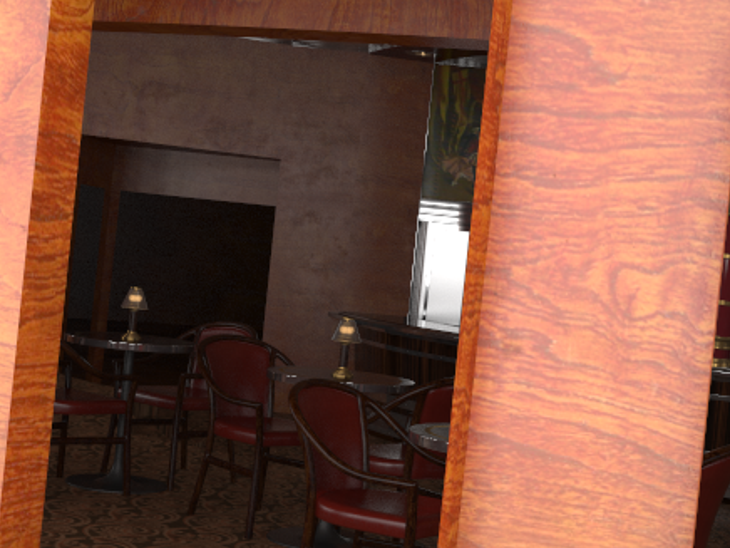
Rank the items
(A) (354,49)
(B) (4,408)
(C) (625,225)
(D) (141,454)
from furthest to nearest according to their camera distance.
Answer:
(A) (354,49) → (D) (141,454) → (B) (4,408) → (C) (625,225)

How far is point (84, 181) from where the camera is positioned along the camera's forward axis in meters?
14.2

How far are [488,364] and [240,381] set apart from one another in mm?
4287

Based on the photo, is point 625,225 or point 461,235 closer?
point 625,225

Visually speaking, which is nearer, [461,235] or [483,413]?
[483,413]

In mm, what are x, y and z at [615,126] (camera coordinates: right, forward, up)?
(447, 2633, 263)

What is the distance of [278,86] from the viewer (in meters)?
14.4

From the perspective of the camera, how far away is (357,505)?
4.83m

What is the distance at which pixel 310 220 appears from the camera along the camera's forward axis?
14442 millimetres

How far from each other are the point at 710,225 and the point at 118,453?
16.9ft

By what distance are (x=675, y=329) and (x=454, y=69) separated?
479 inches

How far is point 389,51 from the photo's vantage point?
1397 centimetres

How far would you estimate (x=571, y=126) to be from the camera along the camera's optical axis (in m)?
2.65

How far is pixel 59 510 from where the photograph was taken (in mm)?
6559

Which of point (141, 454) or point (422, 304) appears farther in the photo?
point (422, 304)

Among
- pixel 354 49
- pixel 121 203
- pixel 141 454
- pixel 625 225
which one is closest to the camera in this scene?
pixel 625 225

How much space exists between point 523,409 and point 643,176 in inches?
18.5

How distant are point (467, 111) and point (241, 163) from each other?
234 cm

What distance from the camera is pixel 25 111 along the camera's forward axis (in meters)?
2.97

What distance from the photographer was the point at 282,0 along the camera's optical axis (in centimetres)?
549

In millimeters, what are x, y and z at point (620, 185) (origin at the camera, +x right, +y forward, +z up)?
(455, 2628, 158)

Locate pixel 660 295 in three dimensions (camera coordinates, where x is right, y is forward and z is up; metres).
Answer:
(0.52, 2.61, -0.04)

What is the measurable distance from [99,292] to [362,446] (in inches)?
404
